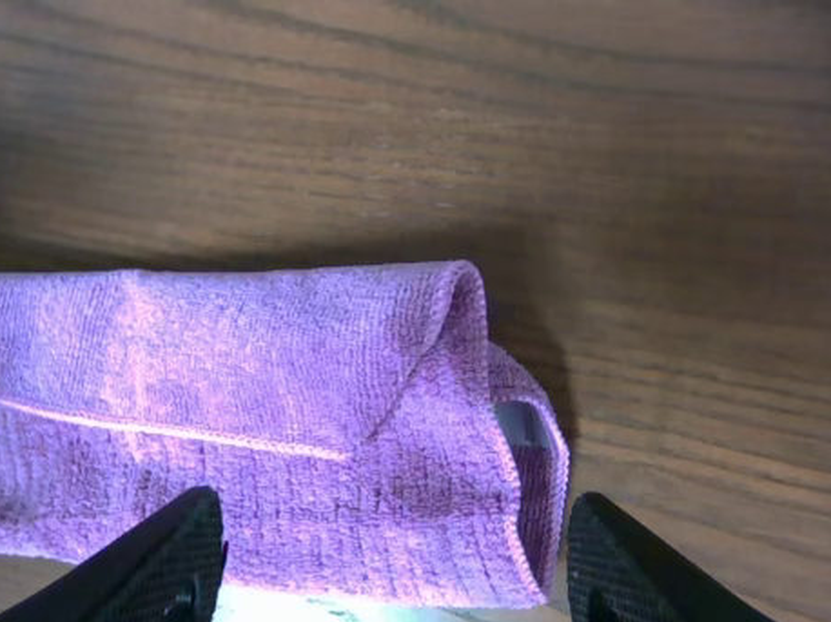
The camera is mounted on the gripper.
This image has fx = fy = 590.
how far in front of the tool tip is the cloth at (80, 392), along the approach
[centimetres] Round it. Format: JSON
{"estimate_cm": 10}

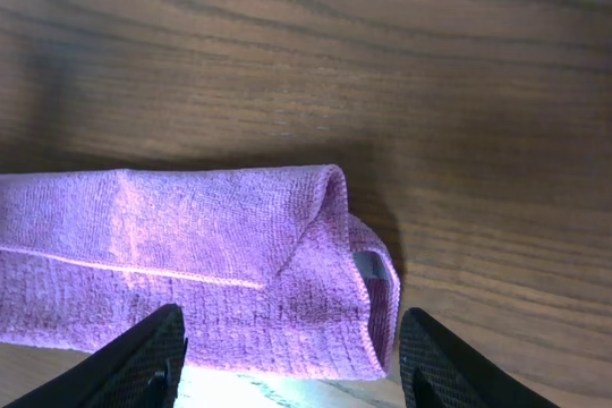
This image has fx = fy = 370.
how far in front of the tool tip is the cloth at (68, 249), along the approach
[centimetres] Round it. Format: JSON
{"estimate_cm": 11}

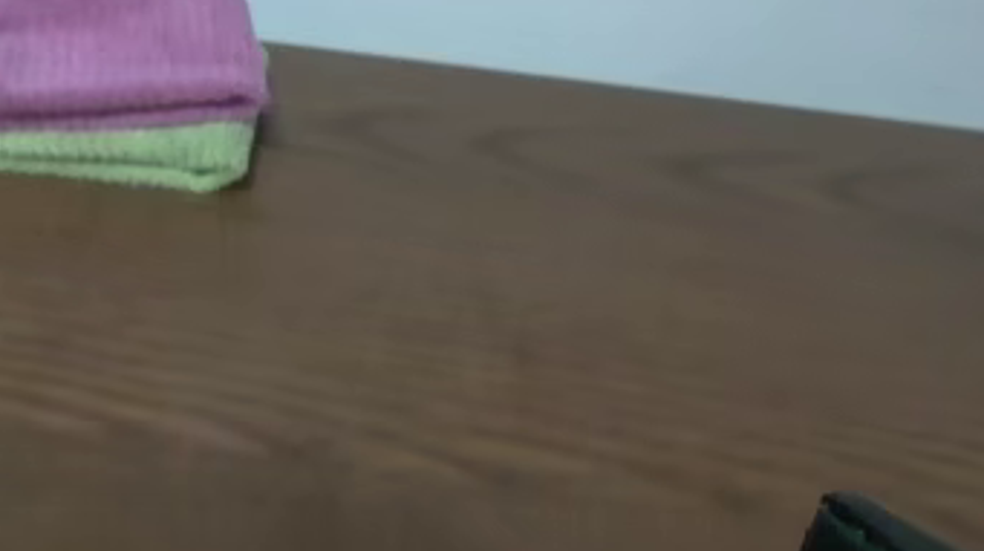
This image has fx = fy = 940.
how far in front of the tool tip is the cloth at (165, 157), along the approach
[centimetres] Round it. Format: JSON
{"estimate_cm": 35}

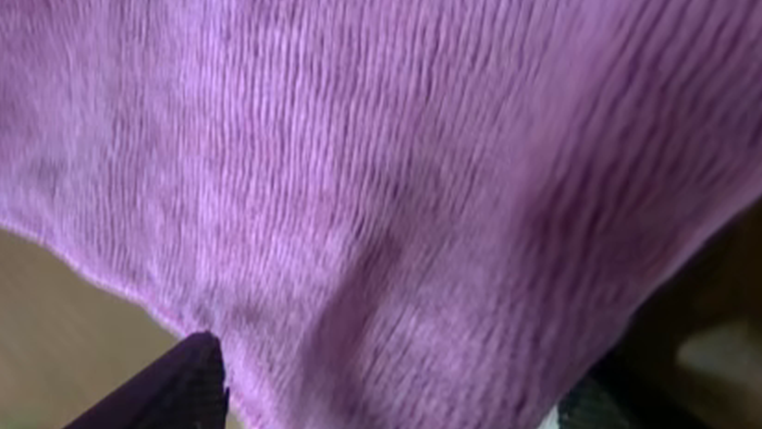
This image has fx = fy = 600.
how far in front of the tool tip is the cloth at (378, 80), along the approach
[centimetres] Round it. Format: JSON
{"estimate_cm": 3}

